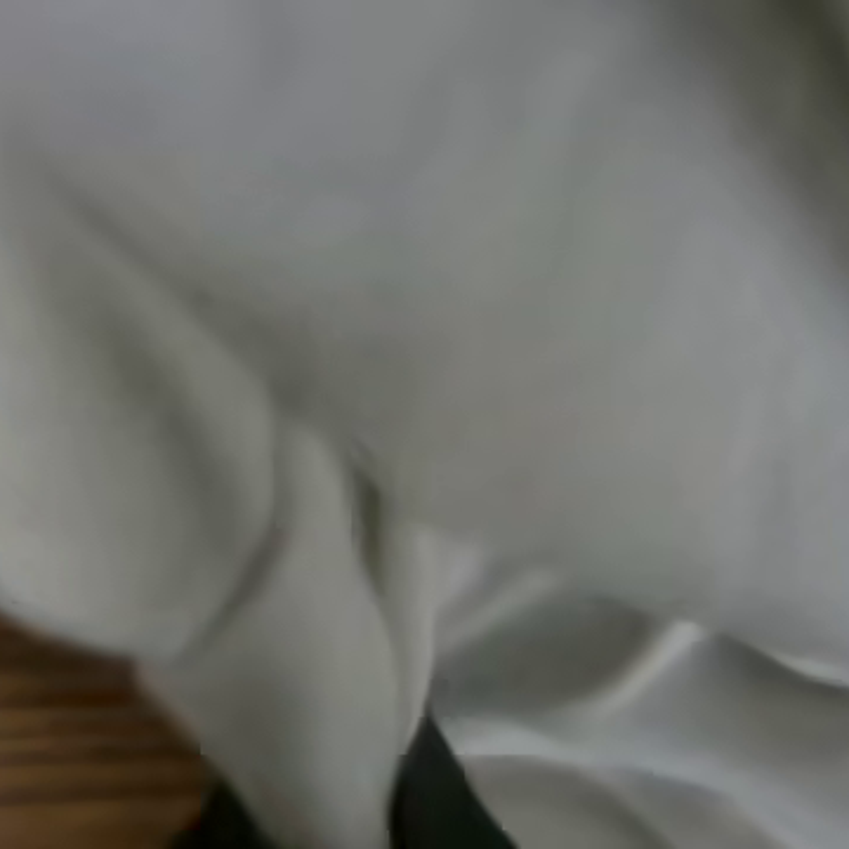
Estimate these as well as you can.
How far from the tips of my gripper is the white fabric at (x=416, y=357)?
~0.044 metres.

